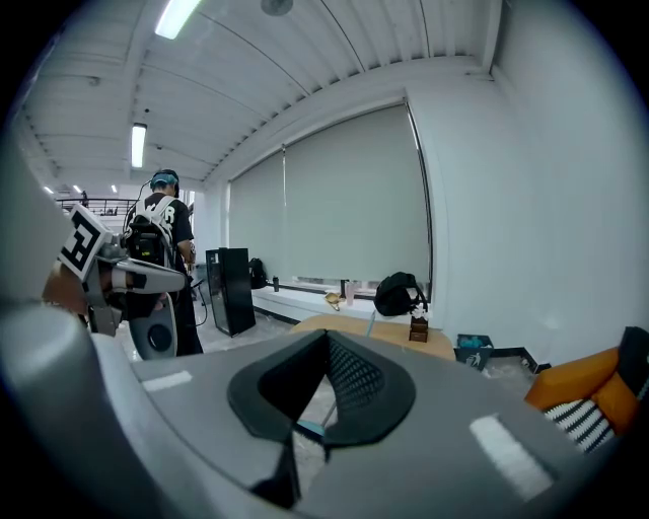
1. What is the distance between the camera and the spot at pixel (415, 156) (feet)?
3.9 ft
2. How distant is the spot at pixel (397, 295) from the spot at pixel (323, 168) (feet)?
5.3 ft
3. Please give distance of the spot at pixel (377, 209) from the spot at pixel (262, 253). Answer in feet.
6.2 ft
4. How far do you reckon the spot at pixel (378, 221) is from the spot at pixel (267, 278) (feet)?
6.3 ft
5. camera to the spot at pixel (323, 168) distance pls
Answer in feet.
5.6 ft
